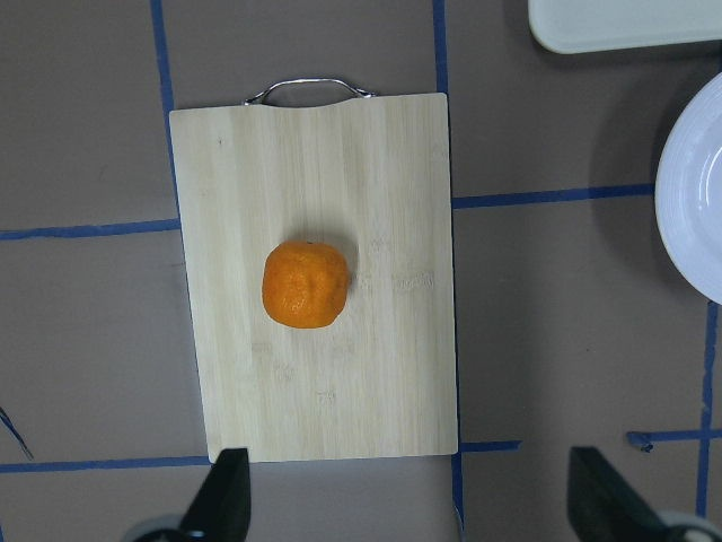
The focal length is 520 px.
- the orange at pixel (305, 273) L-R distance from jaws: 59 mm to the left.
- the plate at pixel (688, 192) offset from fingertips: 261 mm to the right, 95 mm up, 288 mm forward.
